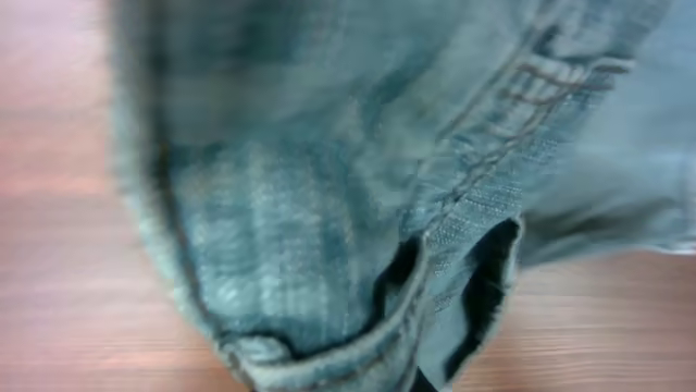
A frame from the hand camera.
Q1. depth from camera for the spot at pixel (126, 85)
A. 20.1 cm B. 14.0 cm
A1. A

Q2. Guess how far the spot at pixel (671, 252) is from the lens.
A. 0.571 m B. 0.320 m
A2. B

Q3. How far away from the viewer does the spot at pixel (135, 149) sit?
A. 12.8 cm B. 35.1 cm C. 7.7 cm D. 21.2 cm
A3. D

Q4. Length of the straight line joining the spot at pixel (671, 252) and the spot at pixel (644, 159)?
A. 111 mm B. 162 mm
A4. A

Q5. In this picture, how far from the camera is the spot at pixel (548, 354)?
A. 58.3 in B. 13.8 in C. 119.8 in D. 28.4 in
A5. B

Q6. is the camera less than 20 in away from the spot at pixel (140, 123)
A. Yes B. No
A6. A

